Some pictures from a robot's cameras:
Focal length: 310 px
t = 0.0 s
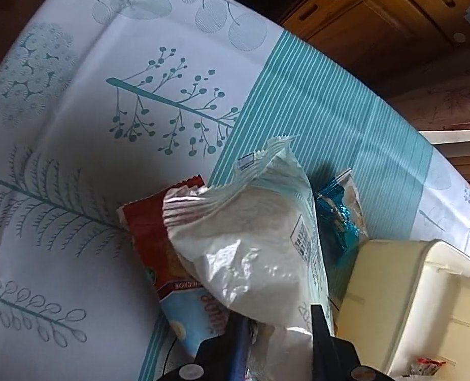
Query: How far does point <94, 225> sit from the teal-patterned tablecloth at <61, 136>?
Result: I get 7.2 cm.
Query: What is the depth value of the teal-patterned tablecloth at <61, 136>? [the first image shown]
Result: Somewhere near 20.7 cm.
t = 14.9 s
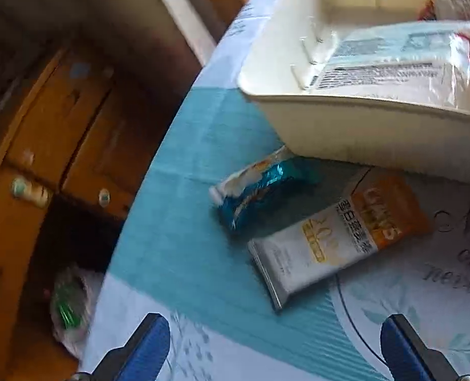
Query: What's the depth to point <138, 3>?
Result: The camera is 47.9 cm from point <138, 3>.
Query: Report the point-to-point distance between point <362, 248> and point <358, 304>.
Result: roughly 4.0 cm
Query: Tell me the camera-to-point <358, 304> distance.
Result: Point <358, 304> sits about 19.1 cm away.
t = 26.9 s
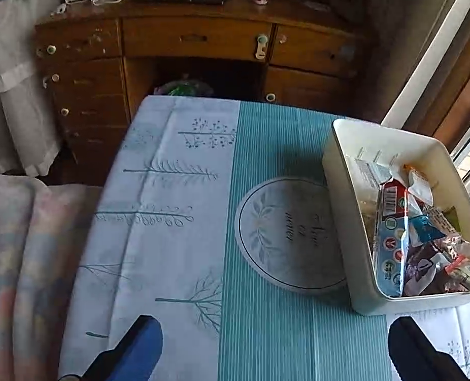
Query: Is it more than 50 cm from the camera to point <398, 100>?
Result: yes
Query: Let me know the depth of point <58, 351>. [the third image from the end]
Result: The depth is 19.5 cm.
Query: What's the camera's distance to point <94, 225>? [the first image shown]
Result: The depth is 21.3 cm.
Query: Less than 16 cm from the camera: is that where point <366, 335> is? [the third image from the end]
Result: no
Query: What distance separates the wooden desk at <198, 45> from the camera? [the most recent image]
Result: I'd estimate 96.5 cm.
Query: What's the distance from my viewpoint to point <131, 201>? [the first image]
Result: 22.4 cm.
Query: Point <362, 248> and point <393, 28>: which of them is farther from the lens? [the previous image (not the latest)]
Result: The more distant is point <393, 28>.
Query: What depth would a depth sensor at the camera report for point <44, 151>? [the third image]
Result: Maybe 123.9 cm.
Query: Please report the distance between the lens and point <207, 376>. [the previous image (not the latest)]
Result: Somewhere near 21.1 cm.
